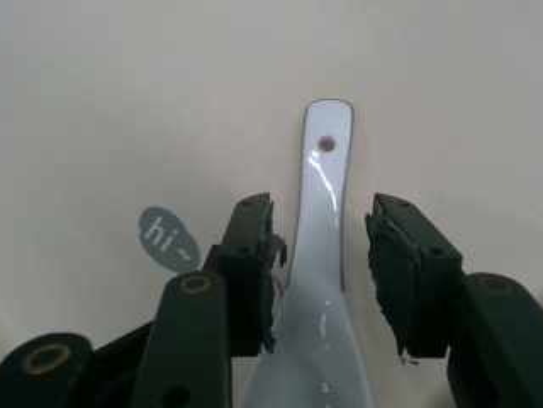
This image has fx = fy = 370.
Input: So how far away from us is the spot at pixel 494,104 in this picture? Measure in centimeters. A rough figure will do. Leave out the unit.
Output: 13
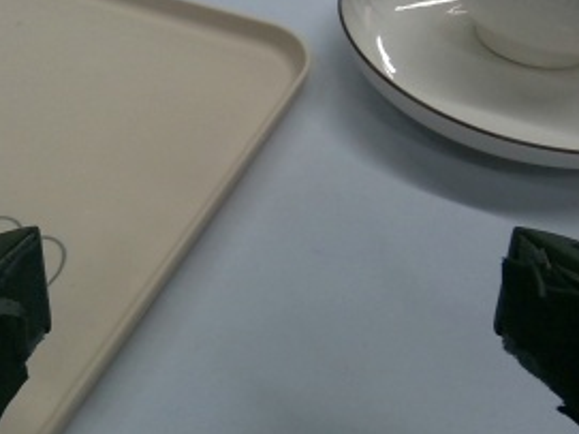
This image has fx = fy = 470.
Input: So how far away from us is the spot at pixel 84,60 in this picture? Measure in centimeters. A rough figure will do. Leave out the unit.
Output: 24
